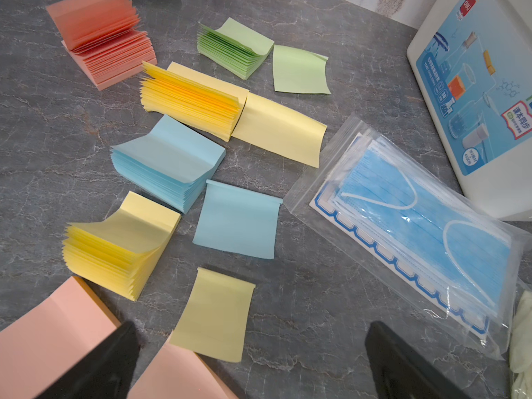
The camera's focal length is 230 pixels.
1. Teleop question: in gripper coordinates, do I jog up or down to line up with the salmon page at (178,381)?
Down
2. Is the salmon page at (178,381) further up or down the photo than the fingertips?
Down
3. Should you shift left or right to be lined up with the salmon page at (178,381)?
Left
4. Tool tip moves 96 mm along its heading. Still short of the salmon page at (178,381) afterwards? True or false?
False
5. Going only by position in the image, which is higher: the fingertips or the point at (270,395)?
The fingertips
